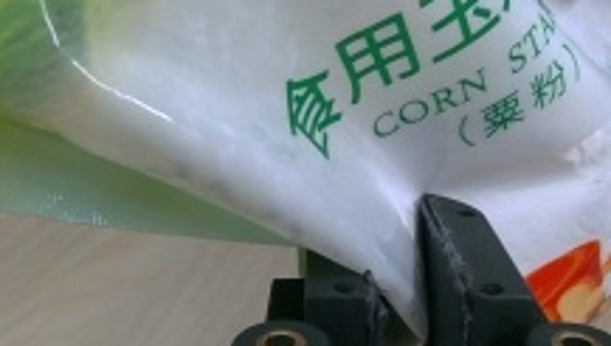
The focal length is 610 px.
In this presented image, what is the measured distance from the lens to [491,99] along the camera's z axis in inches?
3.53

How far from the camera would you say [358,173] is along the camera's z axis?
0.089m

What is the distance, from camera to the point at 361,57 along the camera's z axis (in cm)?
8.3

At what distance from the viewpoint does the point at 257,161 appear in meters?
0.078

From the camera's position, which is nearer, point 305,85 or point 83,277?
point 305,85

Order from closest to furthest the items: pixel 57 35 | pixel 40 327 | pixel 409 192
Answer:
1. pixel 57 35
2. pixel 409 192
3. pixel 40 327

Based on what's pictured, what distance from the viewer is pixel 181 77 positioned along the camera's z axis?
74mm

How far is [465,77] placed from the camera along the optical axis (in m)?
0.087

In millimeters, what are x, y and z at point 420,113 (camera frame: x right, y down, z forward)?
(17, -9, 89)

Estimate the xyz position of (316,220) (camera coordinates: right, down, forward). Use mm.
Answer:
(2, 7, 83)

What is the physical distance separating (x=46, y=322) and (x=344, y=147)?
0.148m

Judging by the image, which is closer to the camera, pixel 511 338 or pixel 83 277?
pixel 511 338

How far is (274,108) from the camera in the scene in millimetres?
81

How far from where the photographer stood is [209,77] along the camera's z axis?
7.6 centimetres

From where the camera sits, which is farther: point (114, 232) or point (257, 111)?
point (114, 232)

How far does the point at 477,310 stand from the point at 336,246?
0.072ft

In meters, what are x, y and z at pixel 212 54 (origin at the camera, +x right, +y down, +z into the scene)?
(-0.011, -0.014, 0.076)

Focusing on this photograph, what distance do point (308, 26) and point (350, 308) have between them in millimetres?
36

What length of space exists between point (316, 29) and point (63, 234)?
0.168 meters

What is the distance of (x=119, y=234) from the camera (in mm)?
220

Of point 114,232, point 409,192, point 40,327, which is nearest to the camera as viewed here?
point 409,192

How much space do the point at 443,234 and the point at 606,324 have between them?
0.500 feet
